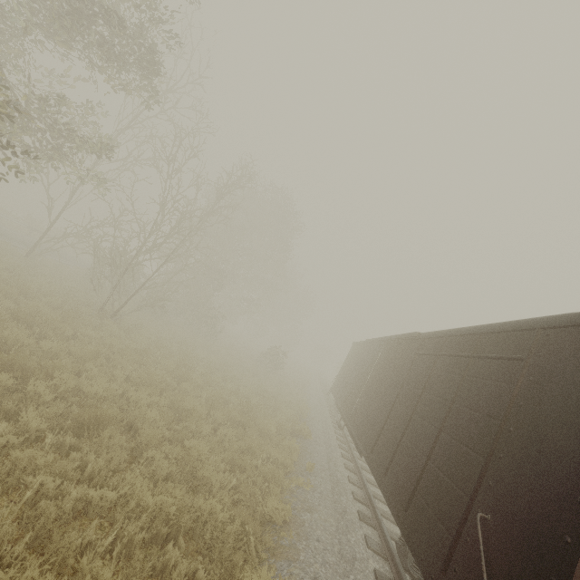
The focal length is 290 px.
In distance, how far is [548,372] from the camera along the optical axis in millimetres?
3393

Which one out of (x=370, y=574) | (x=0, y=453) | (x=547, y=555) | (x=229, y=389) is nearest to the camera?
(x=547, y=555)

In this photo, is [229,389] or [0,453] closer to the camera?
[0,453]

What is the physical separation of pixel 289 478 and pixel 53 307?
1111 cm

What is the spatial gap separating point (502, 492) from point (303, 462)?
6.83 m

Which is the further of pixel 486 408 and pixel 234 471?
pixel 234 471

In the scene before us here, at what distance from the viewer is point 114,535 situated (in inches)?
154

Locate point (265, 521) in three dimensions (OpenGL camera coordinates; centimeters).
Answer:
(-49, -475, -595)

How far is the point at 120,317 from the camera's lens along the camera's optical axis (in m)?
13.4

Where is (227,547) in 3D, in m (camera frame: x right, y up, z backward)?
(-0.98, -4.06, -4.57)

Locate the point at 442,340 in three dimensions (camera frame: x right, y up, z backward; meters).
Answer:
(3.48, -1.15, -6.61)

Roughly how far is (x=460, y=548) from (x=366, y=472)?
26.9 feet

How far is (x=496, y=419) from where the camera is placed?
12.5 ft

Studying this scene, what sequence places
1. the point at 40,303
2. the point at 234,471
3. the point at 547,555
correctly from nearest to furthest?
the point at 547,555 → the point at 234,471 → the point at 40,303

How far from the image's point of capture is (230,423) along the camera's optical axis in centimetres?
955

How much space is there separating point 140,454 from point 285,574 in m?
3.47

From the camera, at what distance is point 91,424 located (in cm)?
540

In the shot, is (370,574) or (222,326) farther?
(222,326)

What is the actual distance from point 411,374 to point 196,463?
537cm

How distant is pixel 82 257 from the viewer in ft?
107

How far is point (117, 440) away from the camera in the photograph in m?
5.68

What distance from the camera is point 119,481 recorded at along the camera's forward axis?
462cm

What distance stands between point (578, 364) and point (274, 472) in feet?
21.5
